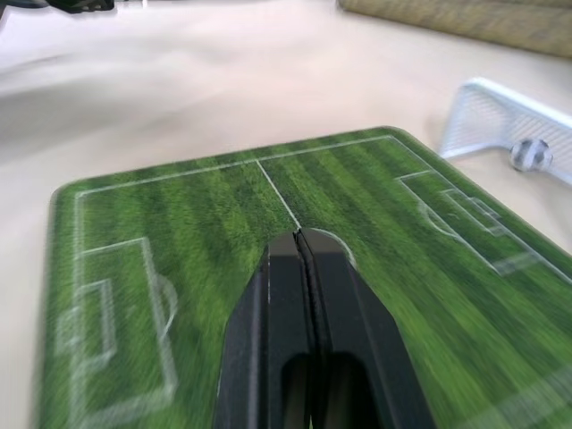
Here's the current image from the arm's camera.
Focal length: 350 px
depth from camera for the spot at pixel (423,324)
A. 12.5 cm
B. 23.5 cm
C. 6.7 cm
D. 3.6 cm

A

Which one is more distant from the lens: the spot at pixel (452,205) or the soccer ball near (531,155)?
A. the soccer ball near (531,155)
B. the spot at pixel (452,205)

A

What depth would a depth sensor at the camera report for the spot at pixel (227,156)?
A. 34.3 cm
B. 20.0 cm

B

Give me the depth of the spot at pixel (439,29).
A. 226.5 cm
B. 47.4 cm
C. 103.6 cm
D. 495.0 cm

B

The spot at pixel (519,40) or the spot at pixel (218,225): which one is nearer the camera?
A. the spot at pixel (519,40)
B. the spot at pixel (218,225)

B

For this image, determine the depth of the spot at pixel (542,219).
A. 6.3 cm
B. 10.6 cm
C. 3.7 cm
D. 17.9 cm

D

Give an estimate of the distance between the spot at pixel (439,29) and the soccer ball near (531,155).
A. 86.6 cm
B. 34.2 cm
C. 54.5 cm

B

